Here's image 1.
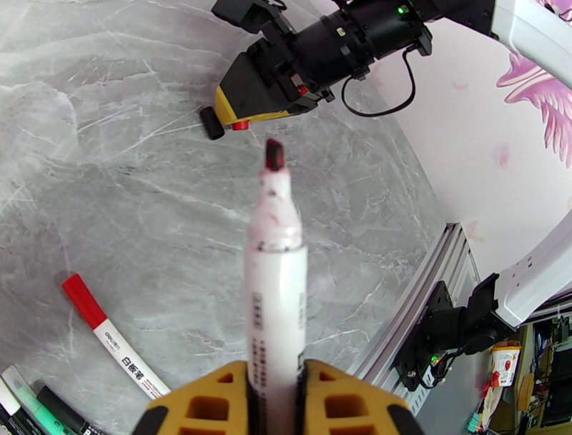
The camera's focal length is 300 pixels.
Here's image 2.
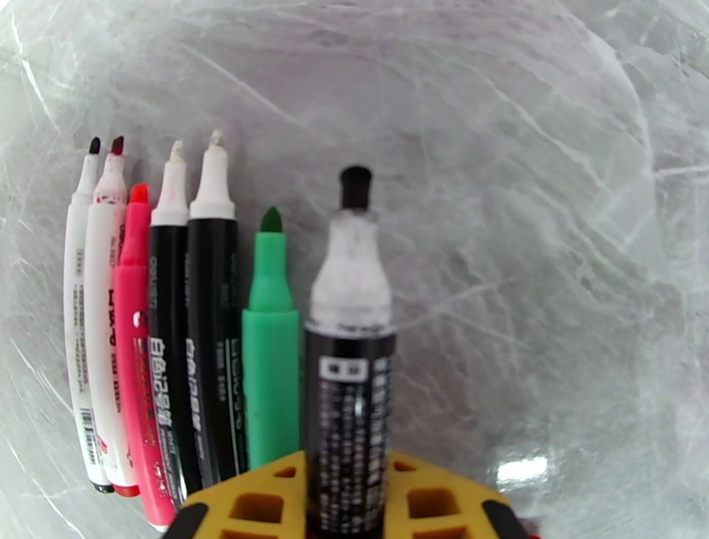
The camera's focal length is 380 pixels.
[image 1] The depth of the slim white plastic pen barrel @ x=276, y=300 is 6.6 cm.
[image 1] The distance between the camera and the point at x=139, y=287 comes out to 20.2 cm.
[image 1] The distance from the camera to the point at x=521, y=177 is 46.4 cm.
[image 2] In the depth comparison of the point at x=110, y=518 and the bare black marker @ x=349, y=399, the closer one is the bare black marker @ x=349, y=399.
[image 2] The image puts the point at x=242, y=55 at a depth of 10.2 cm.
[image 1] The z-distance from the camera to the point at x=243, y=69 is 22.1 cm.
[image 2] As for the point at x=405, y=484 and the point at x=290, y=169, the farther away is the point at x=290, y=169.
